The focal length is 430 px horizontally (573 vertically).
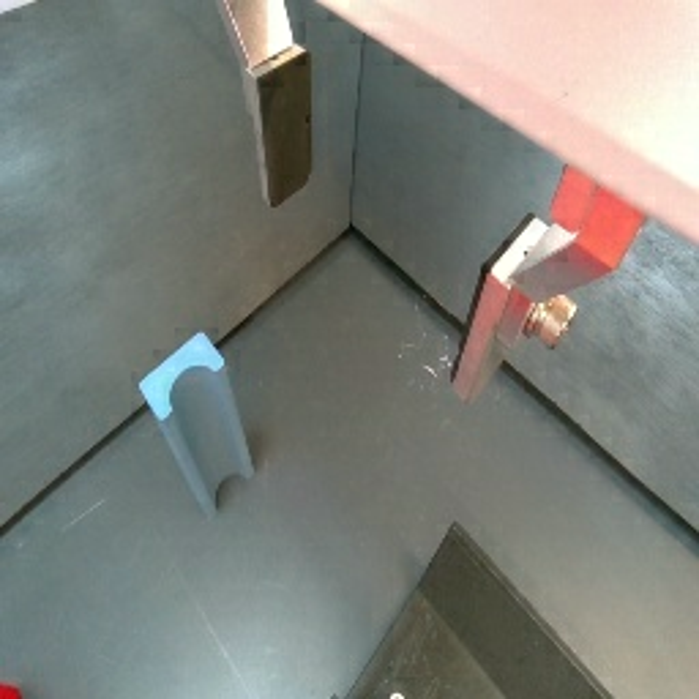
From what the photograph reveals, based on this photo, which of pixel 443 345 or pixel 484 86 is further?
pixel 443 345

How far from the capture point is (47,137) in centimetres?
28.0

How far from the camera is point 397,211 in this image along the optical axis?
0.386 metres

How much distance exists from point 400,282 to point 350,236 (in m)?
0.063

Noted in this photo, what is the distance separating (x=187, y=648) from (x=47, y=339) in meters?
0.178

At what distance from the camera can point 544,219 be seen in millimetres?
321

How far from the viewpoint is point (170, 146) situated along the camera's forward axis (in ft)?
1.049

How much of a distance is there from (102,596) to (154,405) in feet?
0.406

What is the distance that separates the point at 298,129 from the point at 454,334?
25.2cm

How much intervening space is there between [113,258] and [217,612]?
196 mm

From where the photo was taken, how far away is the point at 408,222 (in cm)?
38.0

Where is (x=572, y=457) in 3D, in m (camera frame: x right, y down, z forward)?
(0.168, 0.057, 0.309)

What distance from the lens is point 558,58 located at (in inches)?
2.52

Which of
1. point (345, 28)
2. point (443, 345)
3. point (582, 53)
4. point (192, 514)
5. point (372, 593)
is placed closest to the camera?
point (582, 53)

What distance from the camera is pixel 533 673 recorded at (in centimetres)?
22.6

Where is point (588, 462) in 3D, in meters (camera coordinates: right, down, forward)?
(0.179, 0.060, 0.307)

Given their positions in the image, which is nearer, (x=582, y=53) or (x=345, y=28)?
(x=582, y=53)

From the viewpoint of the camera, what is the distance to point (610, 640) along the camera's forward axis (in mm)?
254

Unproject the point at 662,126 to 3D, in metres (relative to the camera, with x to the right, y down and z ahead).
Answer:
(0.043, -0.023, 0.057)

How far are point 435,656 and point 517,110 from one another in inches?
9.45

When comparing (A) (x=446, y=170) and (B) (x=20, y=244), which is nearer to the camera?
(B) (x=20, y=244)

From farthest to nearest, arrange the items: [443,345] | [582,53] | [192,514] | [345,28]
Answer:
[345,28]
[443,345]
[192,514]
[582,53]

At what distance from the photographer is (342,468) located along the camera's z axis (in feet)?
1.001
